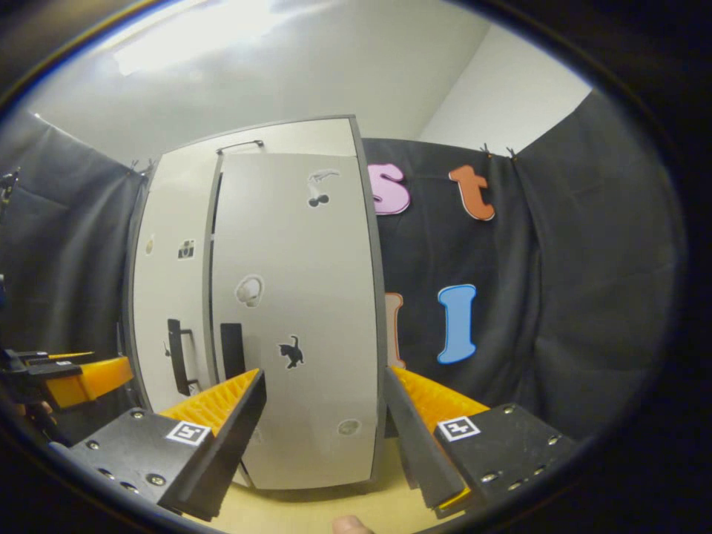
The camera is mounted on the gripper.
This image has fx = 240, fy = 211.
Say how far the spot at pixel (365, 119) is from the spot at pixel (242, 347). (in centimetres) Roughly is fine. The real-world distance between the spot at pixel (365, 119) and the spot at pixel (242, 347) is approximately 258 centimetres.
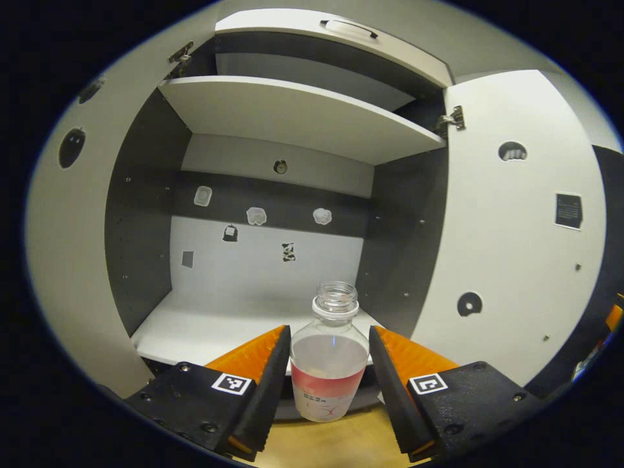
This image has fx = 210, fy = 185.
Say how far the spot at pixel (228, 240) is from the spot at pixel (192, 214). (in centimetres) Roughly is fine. The real-world distance between the spot at pixel (228, 240) and the spot at pixel (192, 214) is approximately 11 centimetres.
